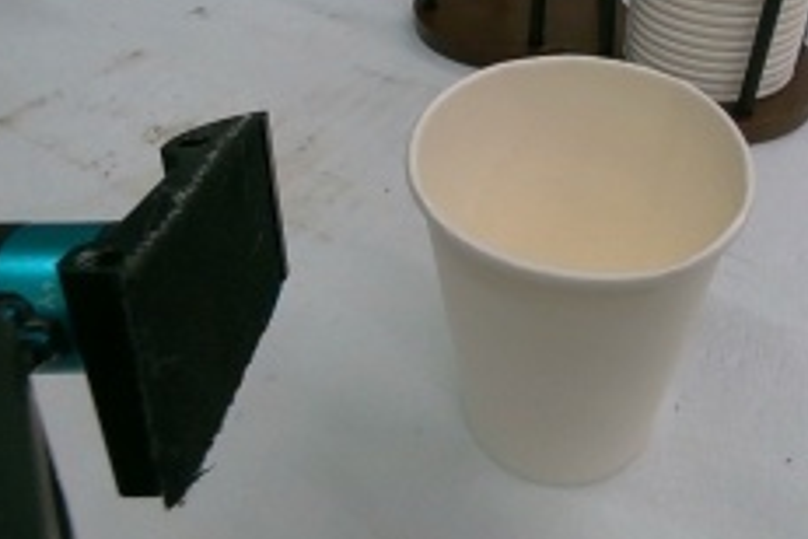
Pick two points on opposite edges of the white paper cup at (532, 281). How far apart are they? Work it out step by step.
True span ≈ 10.4 cm
Edges: (469, 429), (627, 63)
Apparent span = √((627 - 469)² + (429 - 63)²) = 399 px
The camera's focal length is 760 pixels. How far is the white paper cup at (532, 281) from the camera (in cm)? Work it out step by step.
Depth = focal length × true span / apparent span = 760 × 10.4 / 399 = 19.8 cm
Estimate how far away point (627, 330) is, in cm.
15.2
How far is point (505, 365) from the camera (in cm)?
16.8
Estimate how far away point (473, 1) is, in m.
0.392
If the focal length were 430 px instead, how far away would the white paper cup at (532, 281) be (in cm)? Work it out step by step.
Depth = focal length × true span / apparent span = 430 × 10.4 / 399 = 11.2 cm
